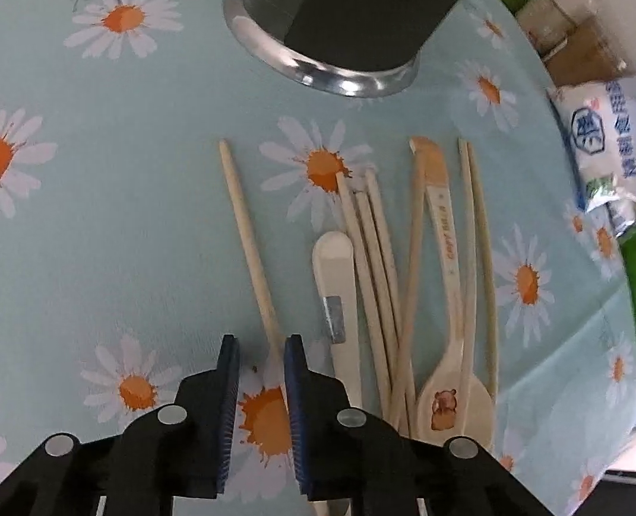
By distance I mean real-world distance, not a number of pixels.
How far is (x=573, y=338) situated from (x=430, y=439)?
0.14 metres

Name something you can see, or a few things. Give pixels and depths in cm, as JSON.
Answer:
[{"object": "chopstick", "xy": [248, 240], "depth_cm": 13.7}]

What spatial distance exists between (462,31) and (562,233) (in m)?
0.17

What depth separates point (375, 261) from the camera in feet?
0.50

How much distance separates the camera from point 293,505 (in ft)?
0.40

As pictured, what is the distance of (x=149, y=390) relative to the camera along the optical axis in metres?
0.11

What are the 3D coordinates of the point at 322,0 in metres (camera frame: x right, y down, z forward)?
(0.006, -0.106, 0.125)

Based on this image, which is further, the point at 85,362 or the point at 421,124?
the point at 421,124

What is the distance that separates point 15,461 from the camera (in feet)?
0.28

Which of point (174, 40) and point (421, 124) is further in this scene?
point (421, 124)

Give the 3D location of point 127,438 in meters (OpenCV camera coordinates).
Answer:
(-0.039, 0.039, 0.064)

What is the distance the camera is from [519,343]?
0.18 m

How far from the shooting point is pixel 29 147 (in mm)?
113

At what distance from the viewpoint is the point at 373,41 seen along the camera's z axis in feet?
0.48

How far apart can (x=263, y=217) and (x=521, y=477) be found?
0.20 metres

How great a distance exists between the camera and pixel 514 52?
10.00 inches

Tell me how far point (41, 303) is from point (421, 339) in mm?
156

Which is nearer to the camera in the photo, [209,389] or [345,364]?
[209,389]
